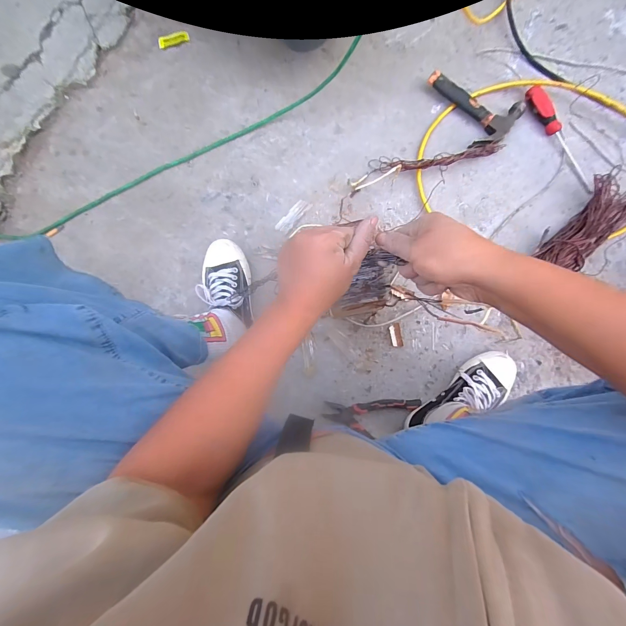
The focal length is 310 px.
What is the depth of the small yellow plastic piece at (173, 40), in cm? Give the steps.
Edges: (158, 45), (189, 35)
True span: about 7.1 cm
Span in the image = sqrt((189 - 158)^2 + (45 - 35)^2) = 33 px
Distance from the camera = focal length * true span / span in the image = 310 * 7.1 / 33 = 66.7 cm
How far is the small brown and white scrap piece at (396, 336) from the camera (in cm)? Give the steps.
Edges: (394, 323), (398, 347)
True span: about 5.2 cm
Span in the image = sqrt((398 - 394)^2 + (347 - 323)^2) = 24 px
Distance from the camera = focal length * true span / span in the image = 310 * 5.2 / 24 = 67.2 cm
